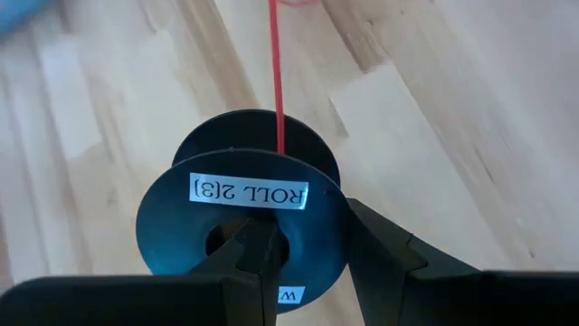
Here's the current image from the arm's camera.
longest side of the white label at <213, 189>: 0.034 m.
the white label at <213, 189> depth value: 0.084 m.
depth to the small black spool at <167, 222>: 0.088 m.
